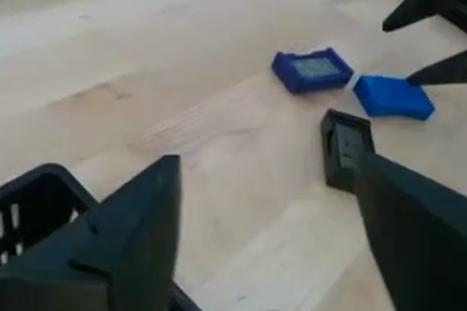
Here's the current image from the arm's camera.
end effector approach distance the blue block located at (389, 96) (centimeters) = 26
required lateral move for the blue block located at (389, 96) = right
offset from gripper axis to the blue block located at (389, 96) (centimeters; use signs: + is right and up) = [12, -8]
